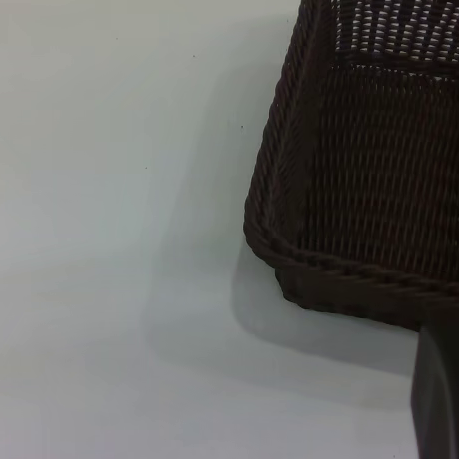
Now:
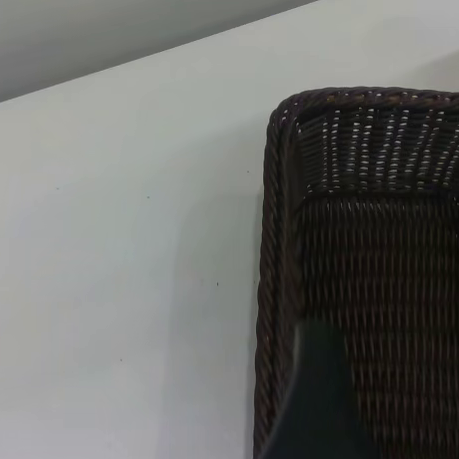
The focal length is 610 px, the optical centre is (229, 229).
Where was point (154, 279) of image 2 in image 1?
[185, 105]
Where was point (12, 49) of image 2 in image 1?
out of view
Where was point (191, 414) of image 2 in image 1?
[197, 203]
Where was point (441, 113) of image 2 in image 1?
out of view
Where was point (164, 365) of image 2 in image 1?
[181, 165]
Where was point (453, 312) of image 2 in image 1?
[449, 169]
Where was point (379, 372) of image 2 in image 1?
[371, 202]
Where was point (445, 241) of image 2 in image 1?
[453, 117]
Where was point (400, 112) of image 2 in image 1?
out of view
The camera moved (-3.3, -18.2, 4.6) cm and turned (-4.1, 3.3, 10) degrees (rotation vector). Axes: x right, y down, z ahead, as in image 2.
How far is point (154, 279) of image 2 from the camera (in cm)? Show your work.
Match in image 1: (185, 105)
Lens distortion: small
Without the rotation = (185, 105) rotated by (4.1, -3.3, -10) degrees = (123, 71)
Disparity in y = 71 - 279 = -208 px
Pixels from centre = 71 - 229 = -158 px
Depth = (focal length × move down - pixels from centre × move ahead) / disparity = (610 × (-18.2) - (-158) × 4.6) / (-208) = (-11102 - (-726.8)) / (-208) = -10375.2 / (-208) = 49.9 cm
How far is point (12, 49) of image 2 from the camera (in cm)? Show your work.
Match in image 1: out of view, so can't triangulate
Estimated depth ≈ 64.8 cm
